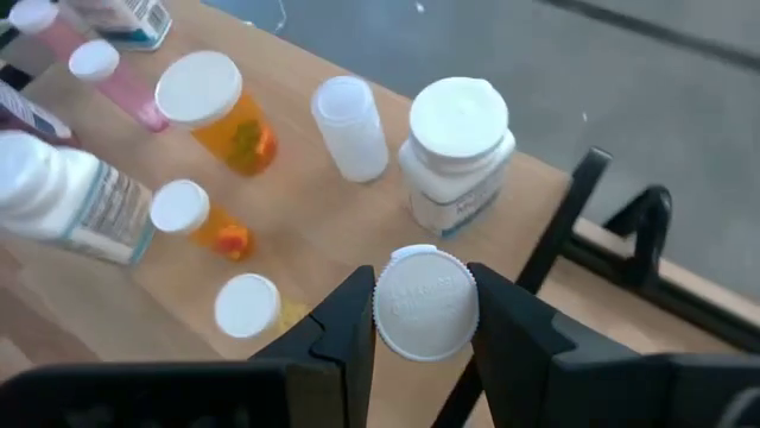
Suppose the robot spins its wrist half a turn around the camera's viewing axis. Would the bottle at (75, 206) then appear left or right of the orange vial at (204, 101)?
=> right
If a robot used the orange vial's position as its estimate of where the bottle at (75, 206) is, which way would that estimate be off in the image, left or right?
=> right
